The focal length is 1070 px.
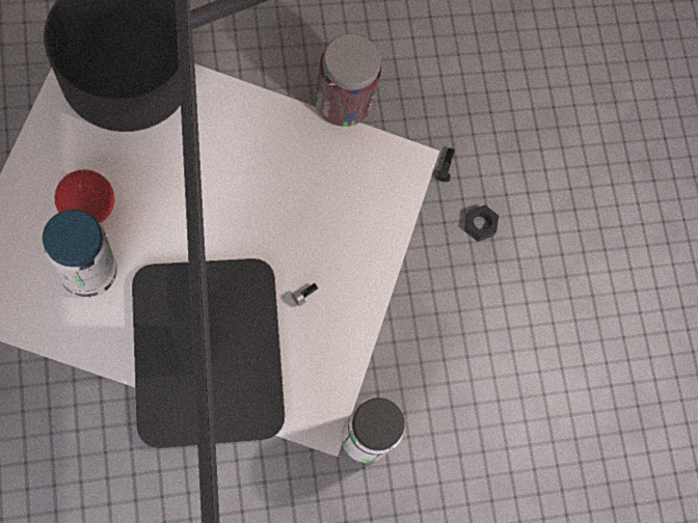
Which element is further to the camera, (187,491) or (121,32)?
(121,32)

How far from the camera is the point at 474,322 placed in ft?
4.335

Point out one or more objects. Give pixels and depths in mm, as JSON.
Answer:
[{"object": "nut", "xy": [485, 215], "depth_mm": 1352}, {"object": "jar", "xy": [347, 80], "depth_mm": 1262}, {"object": "monitor", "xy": [231, 325], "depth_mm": 1277}]

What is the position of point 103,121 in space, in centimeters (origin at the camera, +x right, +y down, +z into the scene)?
(-30.1, -17.1, 131.9)

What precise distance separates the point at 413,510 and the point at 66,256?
0.490 m

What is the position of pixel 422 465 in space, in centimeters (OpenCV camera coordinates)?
(8.7, 24.3, 126.4)

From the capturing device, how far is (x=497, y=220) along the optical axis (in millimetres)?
1341

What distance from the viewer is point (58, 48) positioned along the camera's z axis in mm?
1335

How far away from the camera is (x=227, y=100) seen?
1370 millimetres

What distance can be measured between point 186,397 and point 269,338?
0.119 metres

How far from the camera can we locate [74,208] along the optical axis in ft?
4.100

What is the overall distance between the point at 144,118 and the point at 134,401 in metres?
0.344

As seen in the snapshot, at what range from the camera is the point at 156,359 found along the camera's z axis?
1257 mm

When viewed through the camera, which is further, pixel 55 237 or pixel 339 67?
pixel 339 67

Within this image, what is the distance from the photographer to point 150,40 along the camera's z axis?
1379mm

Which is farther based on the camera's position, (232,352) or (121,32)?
(121,32)

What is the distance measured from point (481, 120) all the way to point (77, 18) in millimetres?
530

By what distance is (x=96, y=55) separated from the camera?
4.479 feet
